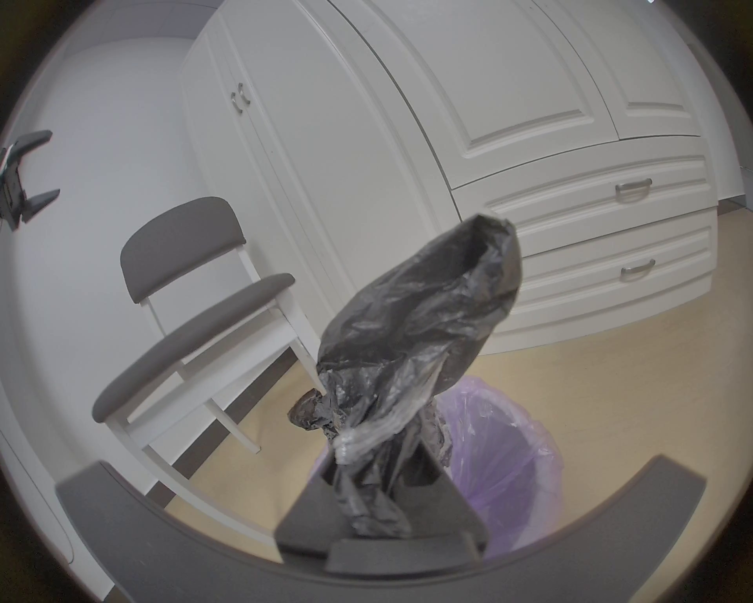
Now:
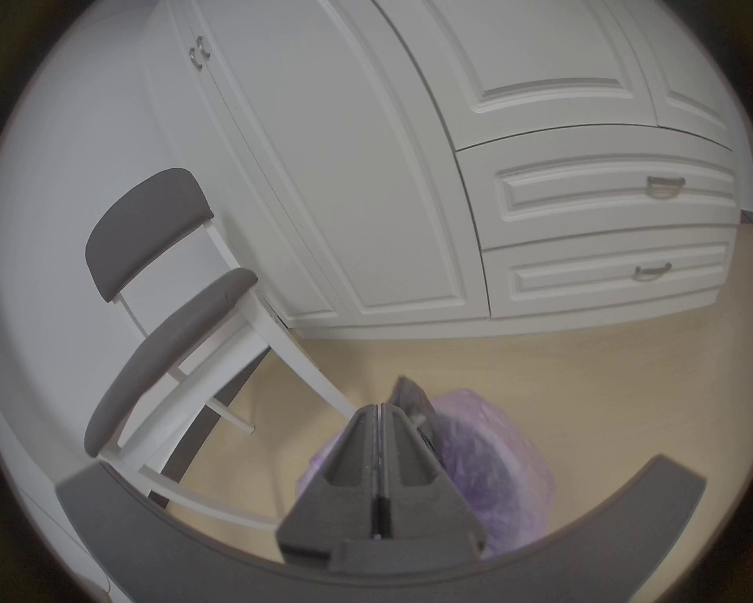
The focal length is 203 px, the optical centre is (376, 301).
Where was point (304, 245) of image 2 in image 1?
[324, 272]
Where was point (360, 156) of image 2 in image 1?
[376, 196]
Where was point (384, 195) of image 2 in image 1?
[395, 227]
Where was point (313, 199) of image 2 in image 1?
[335, 232]
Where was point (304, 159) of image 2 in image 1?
[330, 198]
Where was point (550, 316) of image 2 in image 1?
[549, 328]
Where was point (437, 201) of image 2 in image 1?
[439, 230]
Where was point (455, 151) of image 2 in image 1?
[451, 189]
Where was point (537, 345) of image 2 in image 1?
[541, 357]
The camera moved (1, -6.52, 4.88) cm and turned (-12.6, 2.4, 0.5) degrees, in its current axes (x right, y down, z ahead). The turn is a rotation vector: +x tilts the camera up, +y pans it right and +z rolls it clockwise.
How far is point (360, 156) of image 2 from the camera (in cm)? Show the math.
In image 1: (376, 196)
Lens distortion: too large to triangulate
Estimated depth ≈ 32.4 cm
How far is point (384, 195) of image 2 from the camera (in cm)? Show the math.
In image 1: (395, 227)
Lens distortion: too large to triangulate
Estimated depth ≈ 36.1 cm
